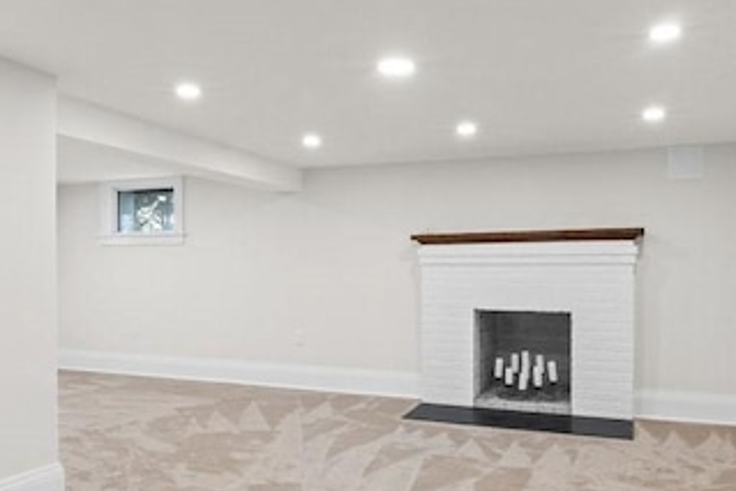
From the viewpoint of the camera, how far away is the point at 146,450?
4158 mm

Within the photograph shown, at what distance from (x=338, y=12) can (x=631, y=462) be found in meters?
3.21

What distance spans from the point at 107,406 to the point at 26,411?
2.51 metres

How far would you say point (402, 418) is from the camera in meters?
5.16

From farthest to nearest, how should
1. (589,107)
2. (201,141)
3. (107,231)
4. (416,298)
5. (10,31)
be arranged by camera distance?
(107,231)
(416,298)
(201,141)
(589,107)
(10,31)

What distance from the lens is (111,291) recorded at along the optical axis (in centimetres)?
729

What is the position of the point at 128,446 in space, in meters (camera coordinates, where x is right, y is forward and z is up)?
(-1.63, 4.27, -1.37)

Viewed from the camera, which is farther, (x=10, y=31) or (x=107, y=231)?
(x=107, y=231)

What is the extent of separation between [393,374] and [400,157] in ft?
6.64

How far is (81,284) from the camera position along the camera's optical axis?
744 cm

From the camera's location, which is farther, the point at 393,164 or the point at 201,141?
the point at 393,164

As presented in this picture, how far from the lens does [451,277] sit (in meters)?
5.73

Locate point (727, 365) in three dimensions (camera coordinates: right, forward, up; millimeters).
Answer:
(2844, 5045, -961)

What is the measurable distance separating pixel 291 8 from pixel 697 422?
14.6 feet

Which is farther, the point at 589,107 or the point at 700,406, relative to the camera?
the point at 700,406

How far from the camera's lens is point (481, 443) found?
174 inches

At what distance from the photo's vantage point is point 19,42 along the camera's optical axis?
2.86 meters

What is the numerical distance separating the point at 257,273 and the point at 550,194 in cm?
301

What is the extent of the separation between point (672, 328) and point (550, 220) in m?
1.32

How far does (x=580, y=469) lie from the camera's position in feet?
12.6

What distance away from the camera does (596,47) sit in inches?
115

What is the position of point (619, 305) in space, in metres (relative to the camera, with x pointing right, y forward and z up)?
(2.04, 5.20, -0.50)

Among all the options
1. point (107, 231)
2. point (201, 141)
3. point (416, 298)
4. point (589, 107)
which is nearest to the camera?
point (589, 107)
